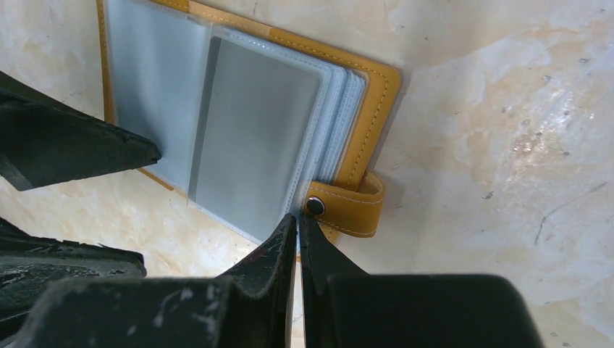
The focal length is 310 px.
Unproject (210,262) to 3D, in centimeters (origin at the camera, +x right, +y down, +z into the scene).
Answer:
(-6.2, 5.5, 19.9)

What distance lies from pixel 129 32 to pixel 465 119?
167mm

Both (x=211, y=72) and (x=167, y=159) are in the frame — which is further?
(x=167, y=159)

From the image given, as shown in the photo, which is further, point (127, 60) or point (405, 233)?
point (127, 60)

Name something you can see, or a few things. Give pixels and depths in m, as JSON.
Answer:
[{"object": "snap strap", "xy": [347, 206], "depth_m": 0.132}]

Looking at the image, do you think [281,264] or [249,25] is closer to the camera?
[281,264]

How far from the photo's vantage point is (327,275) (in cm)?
7.7

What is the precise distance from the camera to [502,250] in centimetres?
12.4

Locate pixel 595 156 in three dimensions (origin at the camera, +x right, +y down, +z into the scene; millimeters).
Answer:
(96, -6, 103)

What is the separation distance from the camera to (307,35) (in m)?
0.130

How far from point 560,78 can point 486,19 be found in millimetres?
30

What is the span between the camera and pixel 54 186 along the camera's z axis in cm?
25.0

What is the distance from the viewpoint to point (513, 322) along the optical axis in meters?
0.031

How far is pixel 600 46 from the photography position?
0.310 ft

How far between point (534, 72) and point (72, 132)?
200mm

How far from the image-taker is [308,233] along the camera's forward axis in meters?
0.114

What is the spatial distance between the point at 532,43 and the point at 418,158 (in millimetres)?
53

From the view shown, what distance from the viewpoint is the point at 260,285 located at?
0.229 ft
